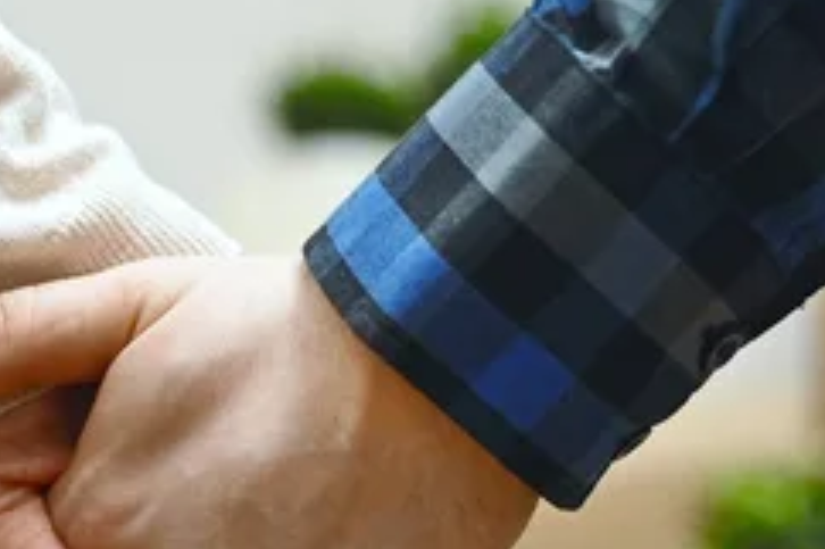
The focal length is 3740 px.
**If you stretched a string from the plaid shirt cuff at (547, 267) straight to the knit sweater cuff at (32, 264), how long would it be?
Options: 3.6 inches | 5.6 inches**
5.6 inches

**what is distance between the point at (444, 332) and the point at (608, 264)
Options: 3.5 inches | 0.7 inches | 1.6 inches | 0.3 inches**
1.6 inches

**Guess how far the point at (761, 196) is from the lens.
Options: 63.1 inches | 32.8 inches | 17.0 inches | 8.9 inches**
32.8 inches

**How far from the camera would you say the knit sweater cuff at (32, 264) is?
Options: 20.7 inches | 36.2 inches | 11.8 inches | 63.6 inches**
36.2 inches

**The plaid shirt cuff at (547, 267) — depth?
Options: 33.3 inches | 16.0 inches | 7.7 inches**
33.3 inches

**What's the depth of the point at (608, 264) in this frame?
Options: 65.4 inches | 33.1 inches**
33.1 inches

